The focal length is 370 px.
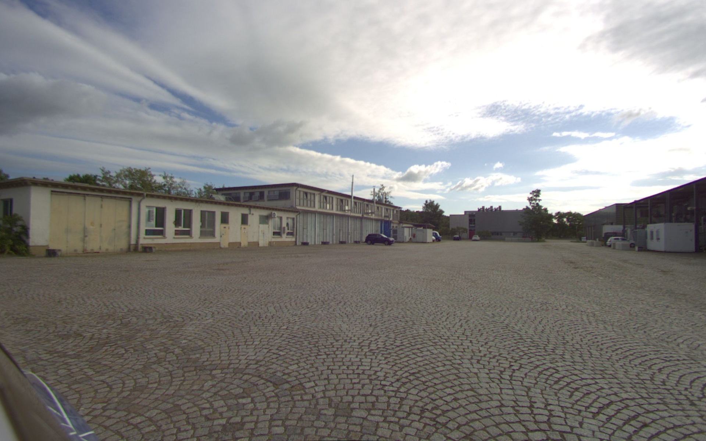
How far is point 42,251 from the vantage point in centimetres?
2094

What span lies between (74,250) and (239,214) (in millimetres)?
14424

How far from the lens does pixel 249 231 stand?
36.5 meters

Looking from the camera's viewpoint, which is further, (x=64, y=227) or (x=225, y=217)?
(x=225, y=217)

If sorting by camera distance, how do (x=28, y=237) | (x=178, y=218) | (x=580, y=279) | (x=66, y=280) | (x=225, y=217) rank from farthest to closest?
(x=225, y=217) > (x=178, y=218) > (x=28, y=237) > (x=580, y=279) > (x=66, y=280)

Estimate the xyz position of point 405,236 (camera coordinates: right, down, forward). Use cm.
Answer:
(1082, 321, 6884)

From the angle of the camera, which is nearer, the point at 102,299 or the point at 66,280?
the point at 102,299

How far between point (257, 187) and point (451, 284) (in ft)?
127

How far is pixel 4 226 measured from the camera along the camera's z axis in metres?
19.3

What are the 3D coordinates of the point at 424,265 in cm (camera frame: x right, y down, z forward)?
(375, 222, 1797)

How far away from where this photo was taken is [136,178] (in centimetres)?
7784

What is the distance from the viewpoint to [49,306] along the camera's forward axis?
23.6ft

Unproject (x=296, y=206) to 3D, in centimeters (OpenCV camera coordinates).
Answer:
(-620, -154, 4469)

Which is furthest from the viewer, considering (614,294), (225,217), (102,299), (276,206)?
(276,206)

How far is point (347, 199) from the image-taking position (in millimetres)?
57326

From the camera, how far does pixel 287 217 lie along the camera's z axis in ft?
139

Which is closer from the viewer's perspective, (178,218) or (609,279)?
(609,279)

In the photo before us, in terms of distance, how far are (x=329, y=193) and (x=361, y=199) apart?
10566 mm

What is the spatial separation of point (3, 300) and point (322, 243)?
4275 cm

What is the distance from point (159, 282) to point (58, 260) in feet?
42.1

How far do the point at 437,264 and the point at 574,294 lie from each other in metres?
9.94

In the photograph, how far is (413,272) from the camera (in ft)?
47.1

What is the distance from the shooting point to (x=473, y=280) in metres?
11.8
